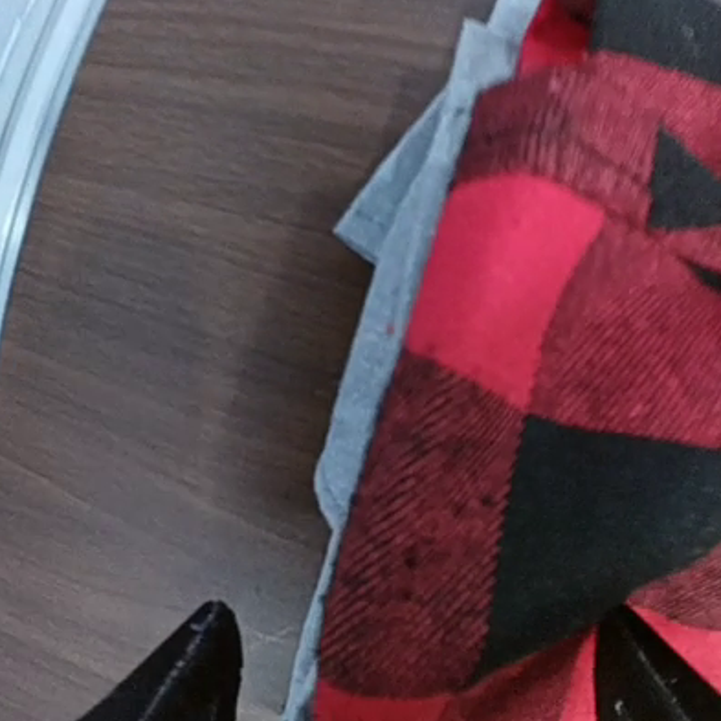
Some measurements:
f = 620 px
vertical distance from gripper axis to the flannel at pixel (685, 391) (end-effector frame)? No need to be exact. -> 4 cm up
